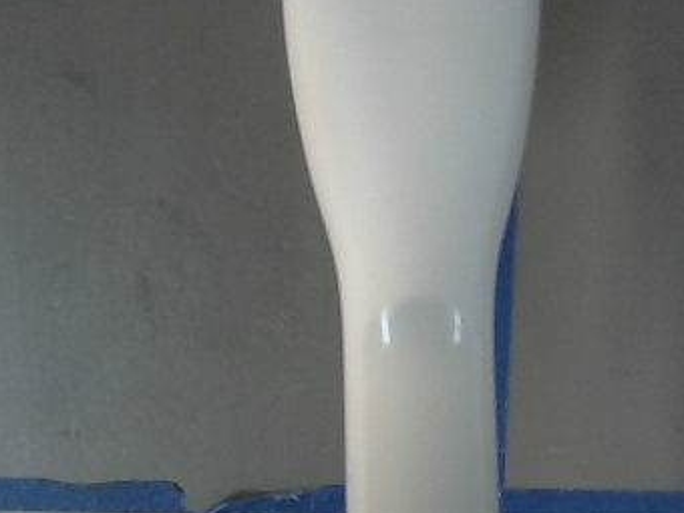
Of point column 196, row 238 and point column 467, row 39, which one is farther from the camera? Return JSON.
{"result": "point column 196, row 238"}
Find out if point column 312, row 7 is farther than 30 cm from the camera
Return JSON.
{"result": false}
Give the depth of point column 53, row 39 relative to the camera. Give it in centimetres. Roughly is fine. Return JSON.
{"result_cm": 24}
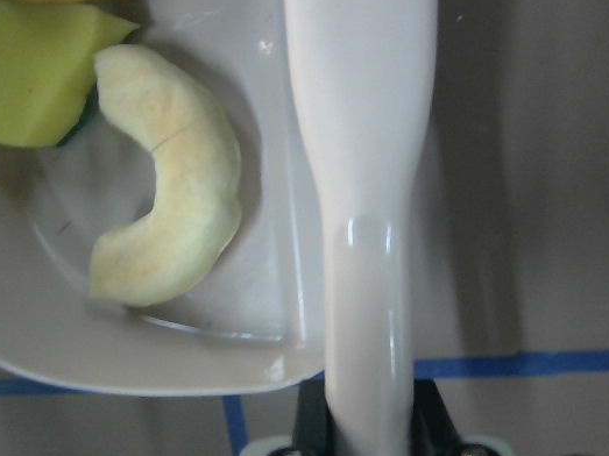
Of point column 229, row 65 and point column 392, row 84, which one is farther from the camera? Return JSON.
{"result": "point column 229, row 65"}
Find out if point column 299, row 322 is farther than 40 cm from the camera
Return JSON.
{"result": false}
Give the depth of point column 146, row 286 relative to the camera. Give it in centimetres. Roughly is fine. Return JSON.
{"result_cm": 23}
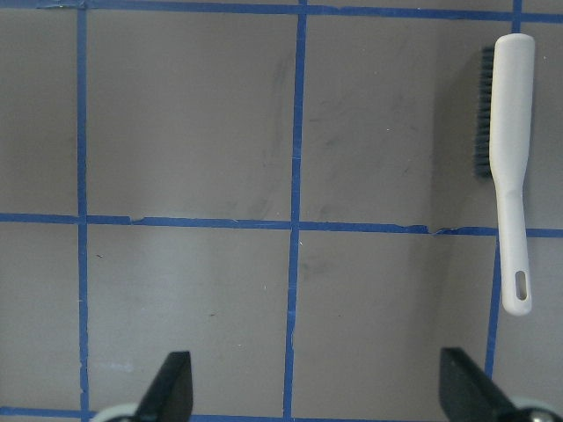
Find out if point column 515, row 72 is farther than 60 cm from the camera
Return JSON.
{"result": false}
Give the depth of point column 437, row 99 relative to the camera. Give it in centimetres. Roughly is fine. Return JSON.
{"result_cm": 45}
